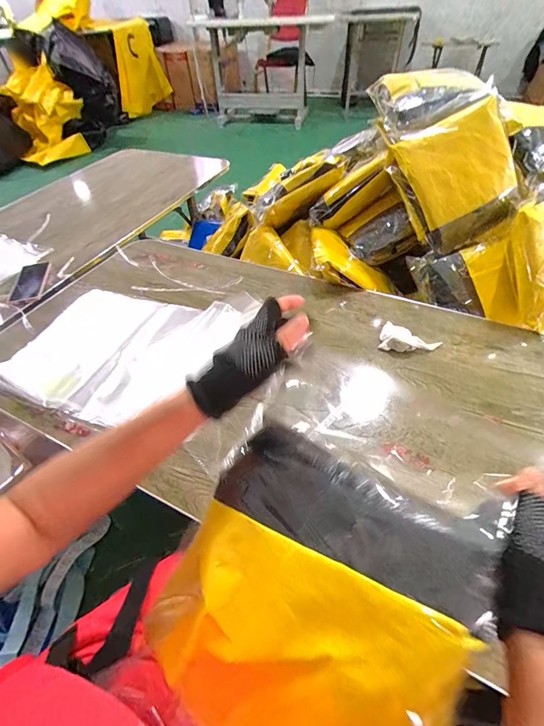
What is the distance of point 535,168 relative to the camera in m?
0.767

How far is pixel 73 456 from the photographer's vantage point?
322 millimetres

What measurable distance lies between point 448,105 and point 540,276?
1.456 feet

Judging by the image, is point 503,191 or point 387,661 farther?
point 503,191

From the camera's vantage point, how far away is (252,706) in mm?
243

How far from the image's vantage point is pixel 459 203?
0.740 metres

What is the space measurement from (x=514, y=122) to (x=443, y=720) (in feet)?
3.515

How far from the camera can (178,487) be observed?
19.94 inches

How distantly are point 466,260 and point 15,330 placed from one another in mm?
1039

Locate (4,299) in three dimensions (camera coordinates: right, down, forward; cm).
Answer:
(-67.1, -16.0, 85.6)

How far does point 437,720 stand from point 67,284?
1013 millimetres

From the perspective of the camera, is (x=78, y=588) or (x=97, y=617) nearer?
(x=97, y=617)

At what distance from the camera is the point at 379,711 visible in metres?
0.207

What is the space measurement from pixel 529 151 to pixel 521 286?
0.375 metres

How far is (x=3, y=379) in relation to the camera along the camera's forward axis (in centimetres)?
65.4

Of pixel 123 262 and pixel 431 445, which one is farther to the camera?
pixel 123 262

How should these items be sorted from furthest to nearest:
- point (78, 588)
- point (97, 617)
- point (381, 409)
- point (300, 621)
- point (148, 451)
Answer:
point (78, 588)
point (381, 409)
point (97, 617)
point (148, 451)
point (300, 621)

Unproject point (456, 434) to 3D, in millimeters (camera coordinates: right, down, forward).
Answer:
(290, 112, 537)

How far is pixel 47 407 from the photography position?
2.000ft

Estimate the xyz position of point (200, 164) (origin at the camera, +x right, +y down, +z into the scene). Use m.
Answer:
(-0.296, -0.818, 1.407)

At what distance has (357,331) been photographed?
703 mm

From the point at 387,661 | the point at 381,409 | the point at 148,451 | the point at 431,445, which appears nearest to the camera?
the point at 387,661

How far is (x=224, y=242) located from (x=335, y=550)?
997 millimetres
